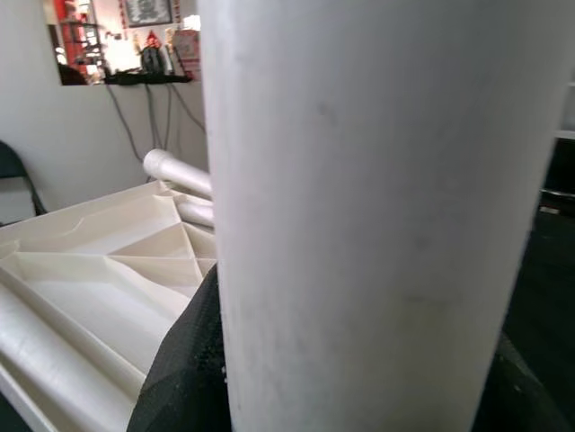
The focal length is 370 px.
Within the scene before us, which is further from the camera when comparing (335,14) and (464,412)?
(464,412)

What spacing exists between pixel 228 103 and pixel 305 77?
0.46 inches

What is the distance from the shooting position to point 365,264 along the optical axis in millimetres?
49

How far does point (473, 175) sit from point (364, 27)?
0.073 feet

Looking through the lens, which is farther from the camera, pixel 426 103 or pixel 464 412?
pixel 464 412

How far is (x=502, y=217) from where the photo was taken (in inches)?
1.94

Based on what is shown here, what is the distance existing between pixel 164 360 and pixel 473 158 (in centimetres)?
5.6

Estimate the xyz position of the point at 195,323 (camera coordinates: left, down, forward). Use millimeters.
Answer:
(16, 20, 65)

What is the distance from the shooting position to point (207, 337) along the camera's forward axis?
0.210ft

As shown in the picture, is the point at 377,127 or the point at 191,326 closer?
the point at 377,127

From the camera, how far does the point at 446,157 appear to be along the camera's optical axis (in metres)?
0.04

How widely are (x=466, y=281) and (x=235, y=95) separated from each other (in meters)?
0.04

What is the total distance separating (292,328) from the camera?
0.05 meters

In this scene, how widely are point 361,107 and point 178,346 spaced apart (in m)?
0.05

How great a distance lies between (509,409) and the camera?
61 millimetres

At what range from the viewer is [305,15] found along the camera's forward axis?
0.133ft

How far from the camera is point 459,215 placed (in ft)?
0.15

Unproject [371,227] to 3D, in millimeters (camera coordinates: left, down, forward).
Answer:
(-11, 2, 48)

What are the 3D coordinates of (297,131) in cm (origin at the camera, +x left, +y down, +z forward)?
(-0.1, -1.0, 4.5)

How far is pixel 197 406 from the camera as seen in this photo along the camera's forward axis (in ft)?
0.19
